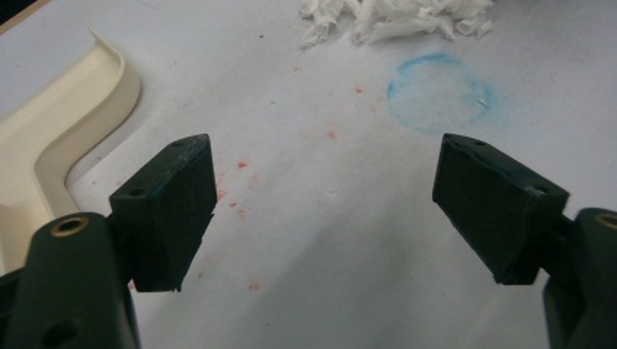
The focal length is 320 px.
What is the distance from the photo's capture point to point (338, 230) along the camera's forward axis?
0.413 ft

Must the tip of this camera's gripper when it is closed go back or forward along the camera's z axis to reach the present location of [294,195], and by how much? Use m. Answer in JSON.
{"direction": "forward", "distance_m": 0.031}

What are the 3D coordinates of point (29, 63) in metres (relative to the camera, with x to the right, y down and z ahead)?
(-0.236, -0.094, 0.265)

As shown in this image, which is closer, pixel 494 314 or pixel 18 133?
pixel 494 314

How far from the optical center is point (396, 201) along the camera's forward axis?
0.413 feet

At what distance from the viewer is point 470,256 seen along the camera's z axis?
0.11m

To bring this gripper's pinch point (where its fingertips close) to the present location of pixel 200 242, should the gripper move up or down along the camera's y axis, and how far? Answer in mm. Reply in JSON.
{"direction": "down", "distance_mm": 25}

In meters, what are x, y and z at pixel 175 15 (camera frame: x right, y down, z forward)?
(-0.104, -0.124, 0.244)

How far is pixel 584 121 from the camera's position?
12.3cm

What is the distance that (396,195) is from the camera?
127 millimetres

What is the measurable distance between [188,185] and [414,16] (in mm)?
154

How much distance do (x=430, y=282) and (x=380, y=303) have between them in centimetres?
1.8

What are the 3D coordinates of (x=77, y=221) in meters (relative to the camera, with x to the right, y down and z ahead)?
(-0.054, 0.011, 0.073)

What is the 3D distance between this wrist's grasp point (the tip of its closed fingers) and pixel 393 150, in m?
0.04

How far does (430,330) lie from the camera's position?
0.10m

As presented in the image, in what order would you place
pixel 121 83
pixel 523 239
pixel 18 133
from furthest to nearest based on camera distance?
pixel 18 133, pixel 121 83, pixel 523 239

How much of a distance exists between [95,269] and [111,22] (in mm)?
284

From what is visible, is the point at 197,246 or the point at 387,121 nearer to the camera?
the point at 197,246

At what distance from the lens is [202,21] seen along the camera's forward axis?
22.9 centimetres

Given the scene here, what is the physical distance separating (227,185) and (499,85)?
0.13 m

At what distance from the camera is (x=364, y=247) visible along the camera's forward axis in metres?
0.12

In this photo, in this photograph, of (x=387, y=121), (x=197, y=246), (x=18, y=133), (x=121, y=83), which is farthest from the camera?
(x=18, y=133)

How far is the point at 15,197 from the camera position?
181 millimetres

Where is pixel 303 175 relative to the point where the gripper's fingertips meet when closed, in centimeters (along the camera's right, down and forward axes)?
(-0.7, 0.5, 3.5)

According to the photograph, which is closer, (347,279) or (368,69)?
(347,279)

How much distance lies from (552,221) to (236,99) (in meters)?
0.15

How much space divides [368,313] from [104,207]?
0.463 ft
